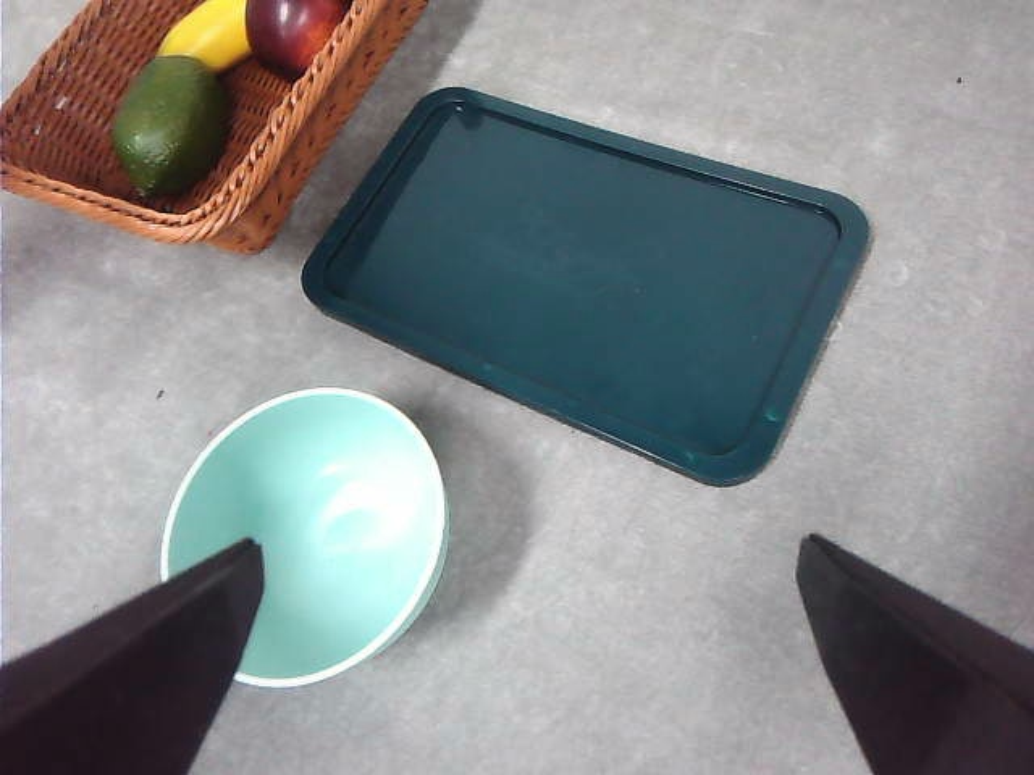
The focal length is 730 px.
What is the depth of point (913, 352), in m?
0.331
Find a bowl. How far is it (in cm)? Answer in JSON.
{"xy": [309, 535], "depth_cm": 34.4}
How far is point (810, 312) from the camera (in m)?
0.340
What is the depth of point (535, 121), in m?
0.420
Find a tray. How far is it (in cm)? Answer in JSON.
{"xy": [590, 275], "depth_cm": 37.5}
